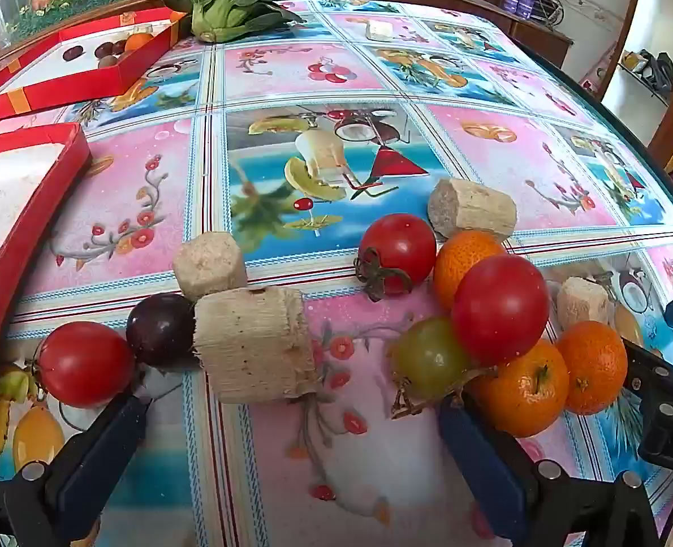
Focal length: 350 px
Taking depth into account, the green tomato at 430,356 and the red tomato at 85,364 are 11 centimeters apart.
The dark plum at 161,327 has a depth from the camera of 10 centimeters.
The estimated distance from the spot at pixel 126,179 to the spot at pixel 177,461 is 15 centimeters.
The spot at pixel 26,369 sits 10 centimeters from the camera.
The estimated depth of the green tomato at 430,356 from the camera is 10 centimeters.
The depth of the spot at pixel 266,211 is 16 centimeters.
